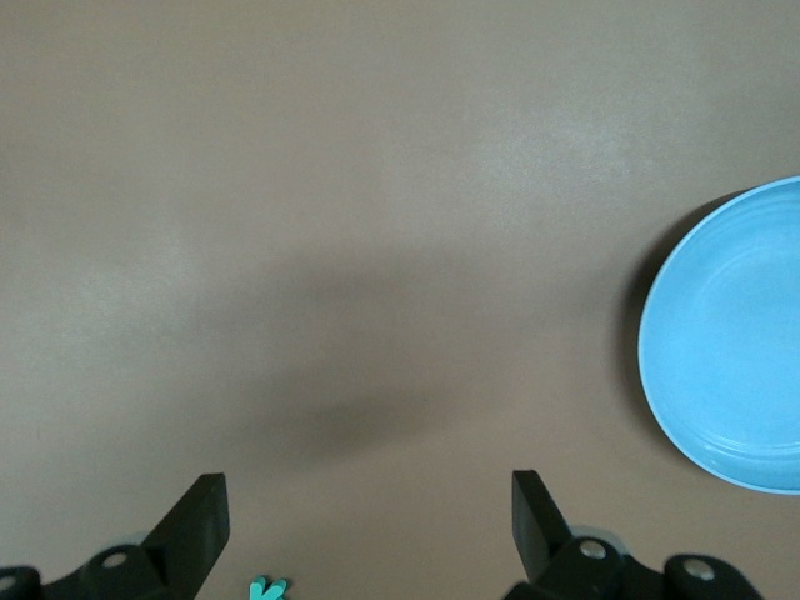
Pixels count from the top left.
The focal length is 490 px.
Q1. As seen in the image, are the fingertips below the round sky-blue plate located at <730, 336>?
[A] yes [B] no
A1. A

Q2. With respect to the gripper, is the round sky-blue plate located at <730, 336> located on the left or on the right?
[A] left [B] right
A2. B

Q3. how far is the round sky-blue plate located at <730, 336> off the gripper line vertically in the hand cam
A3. Up 2 centimetres

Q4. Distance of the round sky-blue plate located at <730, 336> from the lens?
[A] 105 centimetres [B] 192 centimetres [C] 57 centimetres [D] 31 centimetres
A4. D

